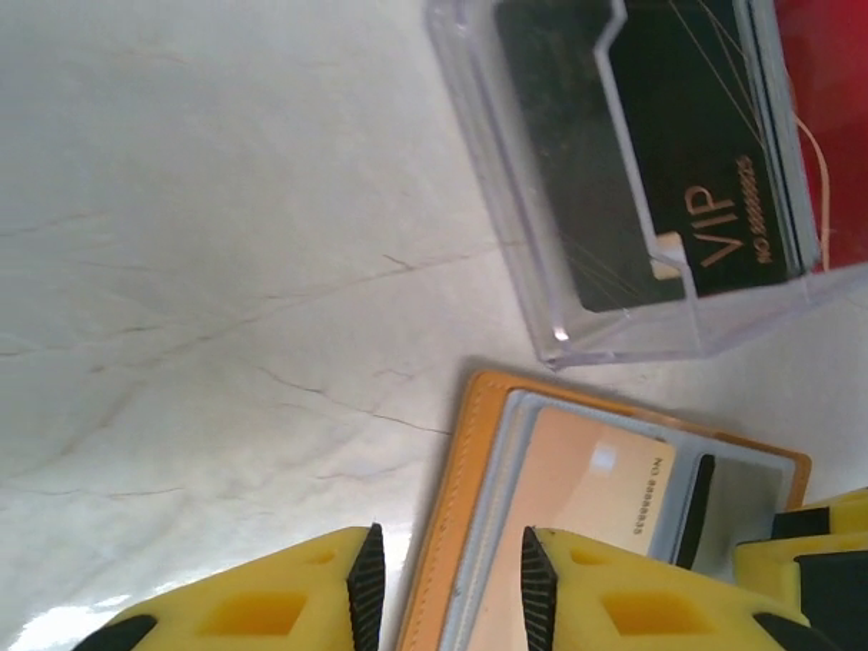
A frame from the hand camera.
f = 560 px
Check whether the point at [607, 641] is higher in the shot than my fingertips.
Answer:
No.
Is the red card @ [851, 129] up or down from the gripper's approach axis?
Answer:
up
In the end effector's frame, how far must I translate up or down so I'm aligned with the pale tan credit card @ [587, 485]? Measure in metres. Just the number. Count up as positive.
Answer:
-0.043
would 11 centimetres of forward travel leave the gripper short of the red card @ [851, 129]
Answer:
No.
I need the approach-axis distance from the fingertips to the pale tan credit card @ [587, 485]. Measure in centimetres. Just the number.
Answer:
6.9
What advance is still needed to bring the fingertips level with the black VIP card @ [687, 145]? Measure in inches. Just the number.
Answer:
2.8
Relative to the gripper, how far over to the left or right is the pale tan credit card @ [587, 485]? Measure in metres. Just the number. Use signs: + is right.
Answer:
+0.042
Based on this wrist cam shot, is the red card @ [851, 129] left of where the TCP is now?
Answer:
No.
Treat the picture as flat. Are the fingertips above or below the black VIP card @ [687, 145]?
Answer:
Below.
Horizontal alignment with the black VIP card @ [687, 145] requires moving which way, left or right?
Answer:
right
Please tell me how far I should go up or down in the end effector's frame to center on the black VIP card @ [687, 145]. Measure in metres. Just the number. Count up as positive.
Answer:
+0.057
